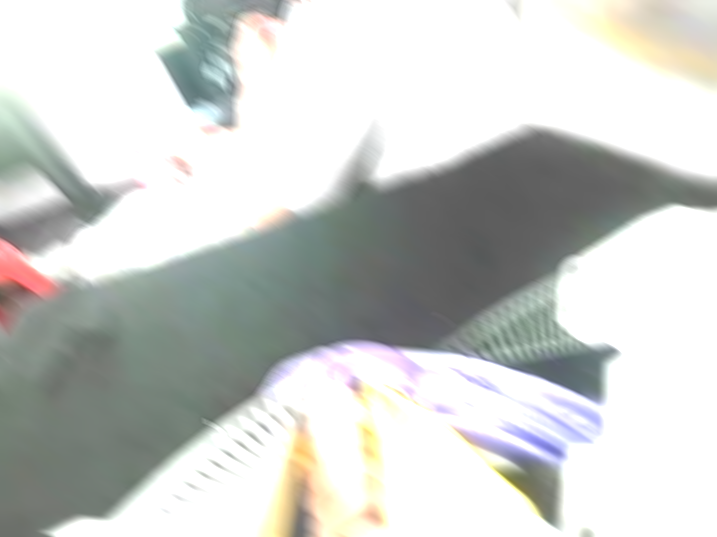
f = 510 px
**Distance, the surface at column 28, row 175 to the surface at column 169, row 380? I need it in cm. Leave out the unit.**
269.0

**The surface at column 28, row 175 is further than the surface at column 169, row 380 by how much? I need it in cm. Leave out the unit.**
217.0

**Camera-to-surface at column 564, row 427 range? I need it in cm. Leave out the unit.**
13.3

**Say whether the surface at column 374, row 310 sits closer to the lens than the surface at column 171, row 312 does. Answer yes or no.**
Yes.

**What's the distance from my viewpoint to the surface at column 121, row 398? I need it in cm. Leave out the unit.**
48.4

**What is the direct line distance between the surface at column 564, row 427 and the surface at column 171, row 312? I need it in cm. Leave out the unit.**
47.9

